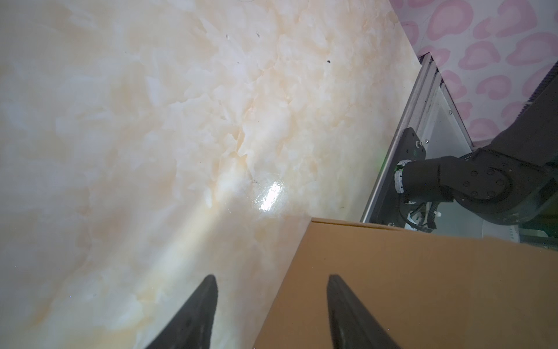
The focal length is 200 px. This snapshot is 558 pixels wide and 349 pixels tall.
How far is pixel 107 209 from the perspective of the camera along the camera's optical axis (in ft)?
0.480

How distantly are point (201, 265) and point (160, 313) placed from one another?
0.043m

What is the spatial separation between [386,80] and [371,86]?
5.2 cm

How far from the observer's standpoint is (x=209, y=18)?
198 millimetres

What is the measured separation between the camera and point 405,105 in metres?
0.383

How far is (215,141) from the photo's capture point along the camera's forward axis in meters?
0.191

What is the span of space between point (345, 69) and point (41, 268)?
1.236ft

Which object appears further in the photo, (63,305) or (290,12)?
(290,12)

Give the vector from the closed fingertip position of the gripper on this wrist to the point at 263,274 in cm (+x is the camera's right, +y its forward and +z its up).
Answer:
(-1.0, 11.0, -4.9)

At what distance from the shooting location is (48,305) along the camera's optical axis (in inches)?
5.03

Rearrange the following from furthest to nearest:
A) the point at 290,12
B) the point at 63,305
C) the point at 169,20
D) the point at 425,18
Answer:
the point at 425,18 → the point at 290,12 → the point at 169,20 → the point at 63,305

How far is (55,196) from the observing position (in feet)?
0.437

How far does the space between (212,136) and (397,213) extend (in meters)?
0.312

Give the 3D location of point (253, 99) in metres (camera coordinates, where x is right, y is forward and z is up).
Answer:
(-0.022, 0.216, 0.076)

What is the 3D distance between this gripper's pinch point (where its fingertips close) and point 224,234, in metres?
0.104

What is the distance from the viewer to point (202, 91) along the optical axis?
189mm

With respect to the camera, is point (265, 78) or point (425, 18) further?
point (425, 18)

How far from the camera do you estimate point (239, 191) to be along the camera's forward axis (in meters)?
0.199

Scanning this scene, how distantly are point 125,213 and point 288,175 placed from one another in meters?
0.156

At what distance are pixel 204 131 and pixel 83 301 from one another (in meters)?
0.148

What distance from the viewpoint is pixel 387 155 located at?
340 millimetres

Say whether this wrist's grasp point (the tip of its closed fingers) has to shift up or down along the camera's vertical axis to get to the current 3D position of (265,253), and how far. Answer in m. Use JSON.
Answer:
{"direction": "down", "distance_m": 0.029}

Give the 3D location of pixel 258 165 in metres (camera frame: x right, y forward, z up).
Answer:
(-0.016, 0.212, 0.008)

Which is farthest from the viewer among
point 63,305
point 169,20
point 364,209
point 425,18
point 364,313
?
point 425,18

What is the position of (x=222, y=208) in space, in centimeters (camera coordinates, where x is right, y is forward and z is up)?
(-4.9, 18.9, -3.1)

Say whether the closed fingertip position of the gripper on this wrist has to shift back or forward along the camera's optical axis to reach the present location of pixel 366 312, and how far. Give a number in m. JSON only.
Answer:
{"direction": "back", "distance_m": 0.026}

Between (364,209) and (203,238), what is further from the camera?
(364,209)
